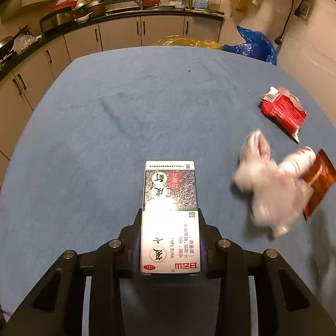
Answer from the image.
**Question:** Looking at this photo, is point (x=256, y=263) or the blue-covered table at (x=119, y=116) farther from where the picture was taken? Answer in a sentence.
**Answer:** Of point (x=256, y=263) and the blue-covered table at (x=119, y=116), the camera is farther from the blue-covered table at (x=119, y=116).

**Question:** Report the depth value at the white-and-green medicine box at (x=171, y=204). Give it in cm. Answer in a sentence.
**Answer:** The distance between the lens and the white-and-green medicine box at (x=171, y=204) is 9.4 centimeters.

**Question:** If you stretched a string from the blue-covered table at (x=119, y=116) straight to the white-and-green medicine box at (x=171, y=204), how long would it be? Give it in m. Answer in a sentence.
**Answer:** The actual distance between the blue-covered table at (x=119, y=116) and the white-and-green medicine box at (x=171, y=204) is close to 0.141 meters.

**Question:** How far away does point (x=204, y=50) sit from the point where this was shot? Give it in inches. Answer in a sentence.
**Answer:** Looking through the camera, point (x=204, y=50) is about 13.5 inches away.

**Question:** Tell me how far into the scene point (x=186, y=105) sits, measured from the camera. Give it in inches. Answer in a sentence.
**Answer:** In this image, the depth of point (x=186, y=105) is roughly 7.9 inches.

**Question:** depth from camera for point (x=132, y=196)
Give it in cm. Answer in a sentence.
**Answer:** Point (x=132, y=196) appears at a camera distance of 13.5 centimeters.

